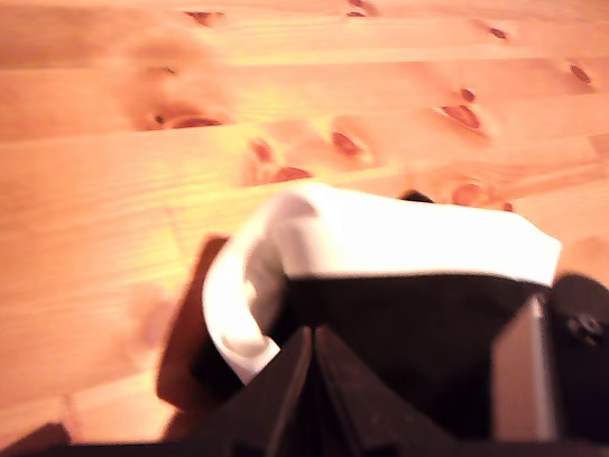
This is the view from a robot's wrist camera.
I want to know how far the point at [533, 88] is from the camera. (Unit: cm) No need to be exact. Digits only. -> 51
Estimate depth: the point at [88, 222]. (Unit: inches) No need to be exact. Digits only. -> 11
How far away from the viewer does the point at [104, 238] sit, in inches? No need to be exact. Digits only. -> 11
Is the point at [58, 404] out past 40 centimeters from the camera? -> No
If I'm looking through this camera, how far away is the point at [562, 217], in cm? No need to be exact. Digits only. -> 46
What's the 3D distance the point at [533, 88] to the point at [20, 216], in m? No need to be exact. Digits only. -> 0.47
